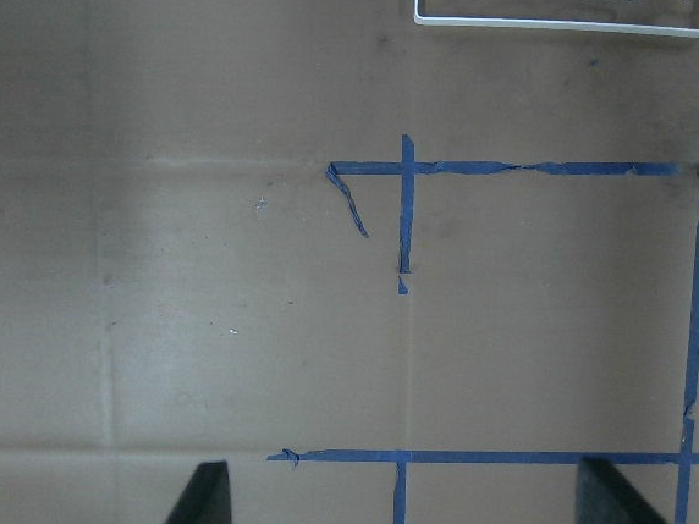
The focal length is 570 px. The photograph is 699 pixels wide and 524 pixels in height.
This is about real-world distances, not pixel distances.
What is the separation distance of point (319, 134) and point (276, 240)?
90 mm

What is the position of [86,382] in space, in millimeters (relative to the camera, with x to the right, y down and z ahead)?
(-220, 101, 477)

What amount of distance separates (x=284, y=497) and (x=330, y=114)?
322 millimetres

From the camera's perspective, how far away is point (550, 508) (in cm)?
47.7

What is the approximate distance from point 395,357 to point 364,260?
3.30 inches

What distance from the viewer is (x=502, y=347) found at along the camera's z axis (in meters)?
0.47

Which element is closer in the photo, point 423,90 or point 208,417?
point 423,90

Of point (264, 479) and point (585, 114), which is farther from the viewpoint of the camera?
point (264, 479)

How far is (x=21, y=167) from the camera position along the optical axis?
460 mm

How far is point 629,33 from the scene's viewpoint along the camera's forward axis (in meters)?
0.44

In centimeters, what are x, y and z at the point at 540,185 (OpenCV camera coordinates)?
(15.2, -6.1, 45.1)

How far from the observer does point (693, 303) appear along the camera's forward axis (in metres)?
0.46

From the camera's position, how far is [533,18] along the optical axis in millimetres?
437

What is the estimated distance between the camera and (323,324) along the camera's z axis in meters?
0.47

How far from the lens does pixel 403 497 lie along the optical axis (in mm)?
480

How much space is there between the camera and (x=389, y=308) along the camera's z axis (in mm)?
464

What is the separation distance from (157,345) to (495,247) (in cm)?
28.9

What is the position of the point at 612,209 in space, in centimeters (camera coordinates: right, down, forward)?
(21.0, -4.2, 45.1)

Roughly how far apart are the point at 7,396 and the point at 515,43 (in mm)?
504

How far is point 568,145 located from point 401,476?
0.30 meters
